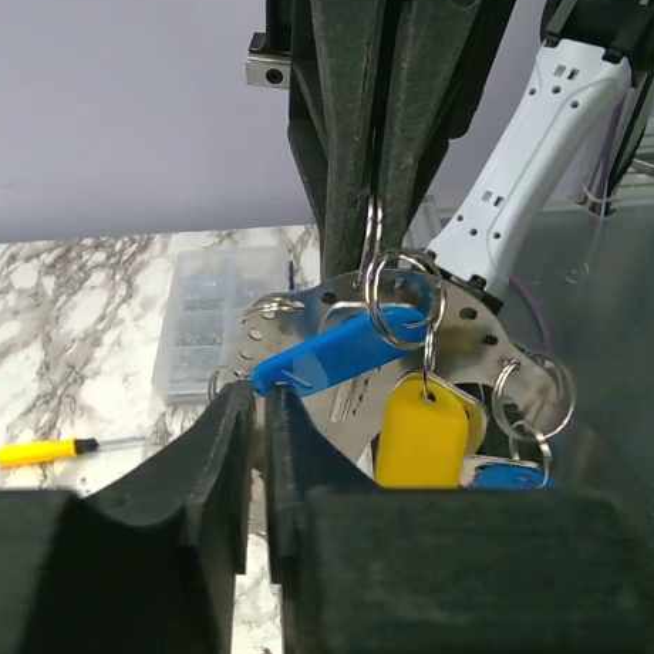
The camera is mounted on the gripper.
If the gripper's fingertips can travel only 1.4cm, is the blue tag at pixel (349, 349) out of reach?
yes
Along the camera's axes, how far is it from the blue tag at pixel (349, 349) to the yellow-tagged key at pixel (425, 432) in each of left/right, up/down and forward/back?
2.0cm to the right / 2.1cm down / 0.8cm forward
